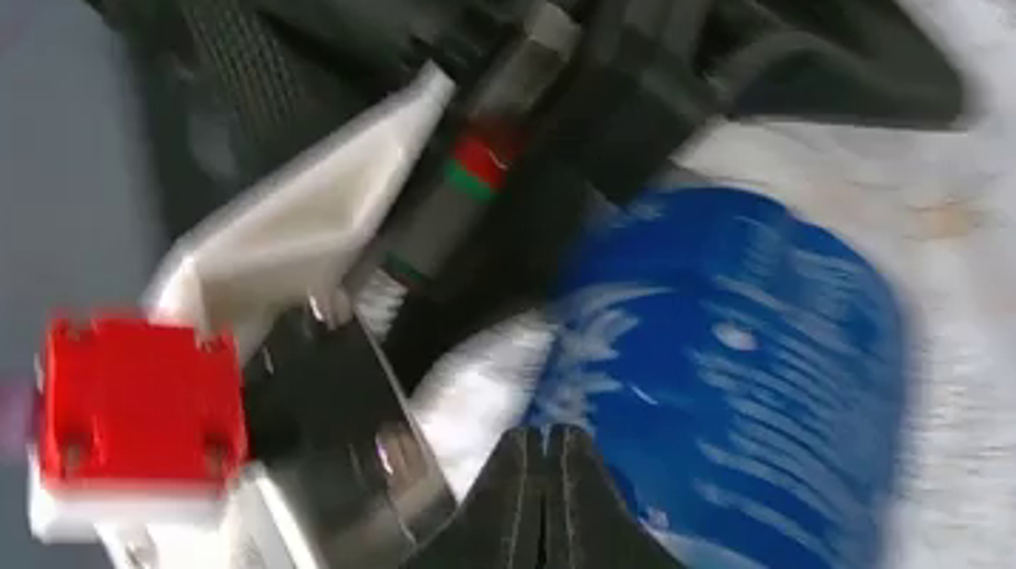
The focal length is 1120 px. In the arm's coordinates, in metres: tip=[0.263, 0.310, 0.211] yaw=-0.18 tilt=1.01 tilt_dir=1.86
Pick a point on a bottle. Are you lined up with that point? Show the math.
Bottle: pixel (732, 359)
Spot straight below the gripper: (548, 451)
Error right in the picture: about 0.013 m
Error up in the picture: about 0.012 m
Picture right, in the arm's axes = (cos(yaw), sin(yaw)) = (cos(-0.18), sin(-0.18)) = (0.984, -0.179)
Picture up, in the arm's axes = (-sin(yaw), cos(yaw)) = (0.179, 0.984)
Move = error right * picture right + error up * picture up = 0.013 * (0.984, -0.179) + 0.012 * (0.179, 0.984) = (0.015, 0.009) m
Target = tip + move = (0.263, 0.310) + (0.015, 0.009) = (0.278, 0.319) m
Distance to move = sqrt(0.015^2 + 0.009^2) = 0.017 m
Lined up (within 0.02 m)? 0.017 < 0.02, so yes
